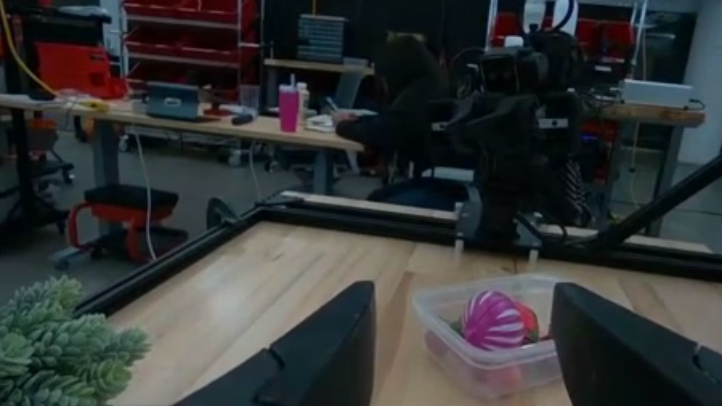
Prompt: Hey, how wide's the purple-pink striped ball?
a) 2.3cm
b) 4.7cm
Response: b)

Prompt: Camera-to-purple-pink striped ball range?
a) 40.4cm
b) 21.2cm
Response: a)

